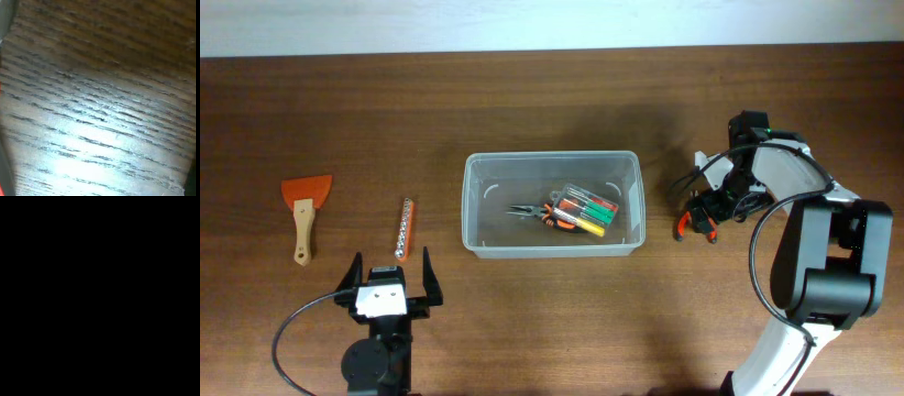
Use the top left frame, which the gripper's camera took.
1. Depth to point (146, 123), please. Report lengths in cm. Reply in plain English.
Its depth is about 9.0 cm.
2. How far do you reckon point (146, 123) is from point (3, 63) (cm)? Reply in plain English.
Roughly 4.9 cm.
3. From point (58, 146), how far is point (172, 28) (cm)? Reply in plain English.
About 5.1 cm apart.
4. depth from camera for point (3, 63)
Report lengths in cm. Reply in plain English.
It's about 7.2 cm away.
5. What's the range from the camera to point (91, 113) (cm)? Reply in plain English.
Point (91, 113) sits about 8.5 cm away.
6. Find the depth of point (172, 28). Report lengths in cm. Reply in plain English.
About 7.4 cm from the camera.
